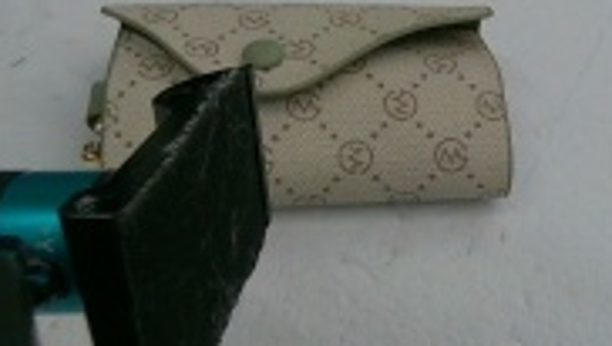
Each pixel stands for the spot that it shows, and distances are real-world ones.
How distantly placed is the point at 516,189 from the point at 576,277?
1.19 inches

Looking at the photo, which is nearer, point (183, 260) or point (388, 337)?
point (183, 260)

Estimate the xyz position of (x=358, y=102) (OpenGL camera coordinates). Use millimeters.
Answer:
(14, 18, -186)

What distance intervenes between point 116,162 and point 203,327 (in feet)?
0.321

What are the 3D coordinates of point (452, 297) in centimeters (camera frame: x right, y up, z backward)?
(3.7, -3.1, -18.0)

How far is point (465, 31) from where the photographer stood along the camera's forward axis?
0.690 feet

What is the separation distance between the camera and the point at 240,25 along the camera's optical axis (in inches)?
7.81

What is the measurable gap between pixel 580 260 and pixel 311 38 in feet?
0.300

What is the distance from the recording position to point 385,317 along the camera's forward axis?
7.01 inches

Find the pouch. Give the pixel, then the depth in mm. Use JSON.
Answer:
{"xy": [368, 109], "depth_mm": 185}

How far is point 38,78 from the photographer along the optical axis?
228mm

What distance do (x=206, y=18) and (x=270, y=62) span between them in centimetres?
2.7

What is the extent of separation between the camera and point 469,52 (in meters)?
0.197

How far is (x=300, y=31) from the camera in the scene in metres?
0.195

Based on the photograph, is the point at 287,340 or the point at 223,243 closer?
the point at 223,243

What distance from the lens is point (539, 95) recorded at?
21.8cm

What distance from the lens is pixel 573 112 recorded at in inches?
8.41

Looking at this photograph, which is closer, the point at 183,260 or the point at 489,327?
the point at 183,260
